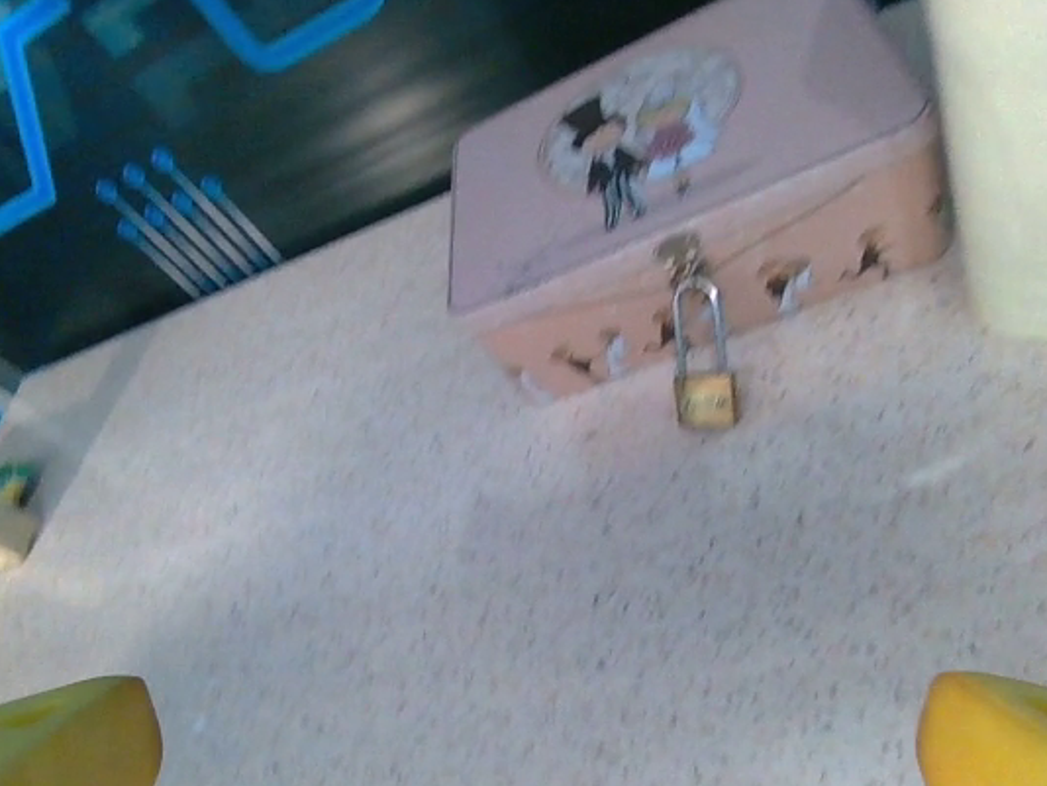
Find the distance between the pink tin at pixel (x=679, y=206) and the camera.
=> Roughly 36.2 centimeters from the viewpoint.
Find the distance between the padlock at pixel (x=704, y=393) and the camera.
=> Roughly 37.9 centimeters from the viewpoint.
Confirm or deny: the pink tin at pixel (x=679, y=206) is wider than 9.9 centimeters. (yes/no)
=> Yes.
